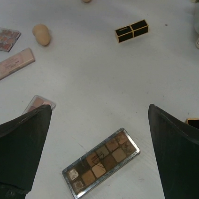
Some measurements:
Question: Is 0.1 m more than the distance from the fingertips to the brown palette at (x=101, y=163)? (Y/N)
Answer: N.

